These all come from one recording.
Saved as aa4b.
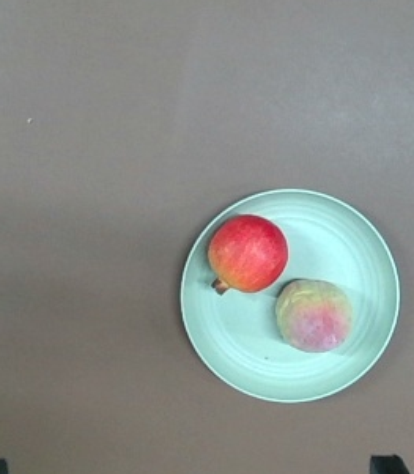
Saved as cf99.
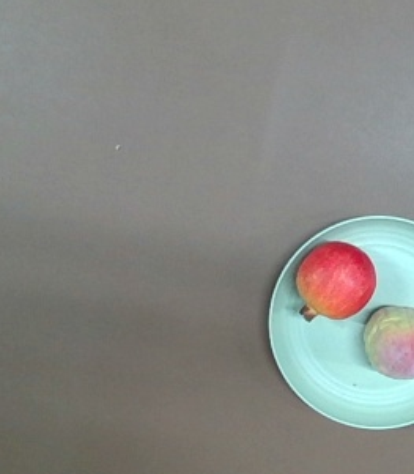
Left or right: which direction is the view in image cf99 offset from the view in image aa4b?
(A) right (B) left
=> B
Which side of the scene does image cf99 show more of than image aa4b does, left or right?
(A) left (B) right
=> A
